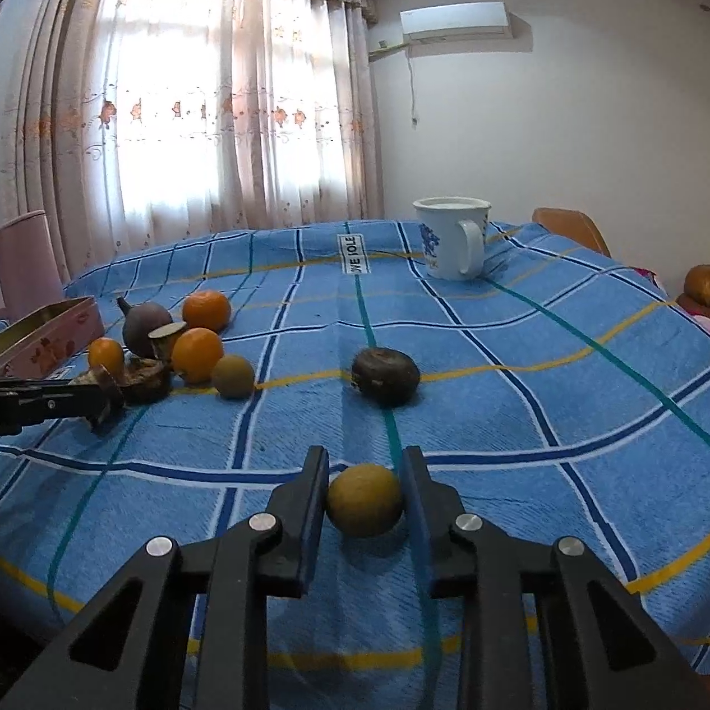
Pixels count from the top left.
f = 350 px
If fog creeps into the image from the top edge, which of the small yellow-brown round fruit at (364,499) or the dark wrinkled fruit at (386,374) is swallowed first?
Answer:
the dark wrinkled fruit
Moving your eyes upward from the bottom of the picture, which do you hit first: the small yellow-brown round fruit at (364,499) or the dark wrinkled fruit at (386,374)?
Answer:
the small yellow-brown round fruit
